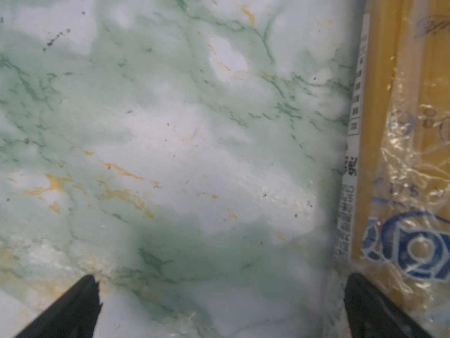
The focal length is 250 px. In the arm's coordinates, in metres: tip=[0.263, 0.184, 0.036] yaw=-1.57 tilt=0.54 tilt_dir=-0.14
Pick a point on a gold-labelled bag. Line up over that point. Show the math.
Gold-labelled bag: at (427, 119)
Spot straight below the gripper: (212, 261)
Offset right in the picture ≈ 0.079 m
Offset up in the picture ≈ 0.059 m
Picture right, in the arm's axes = (cos(yaw), sin(yaw)) = (cos(-1.57), sin(-1.57)) = (0.001, -1.000)
Picture up, in the arm's axes = (-sin(yaw), cos(yaw)) = (1.000, 0.001)
Move = offset right × picture right + offset up × picture up = 0.079 × (0.001, -1.000) + 0.059 × (1.000, 0.001) = (0.059, -0.079) m
Goal = tip + move = (0.263, 0.184) + (0.059, -0.079) = (0.322, 0.105) m
Length of the move = √(0.059² + (-0.079)²) = 0.099 m
Lined up to begin with (within 0.02 m)? 0.099 ≥ 0.02, so no
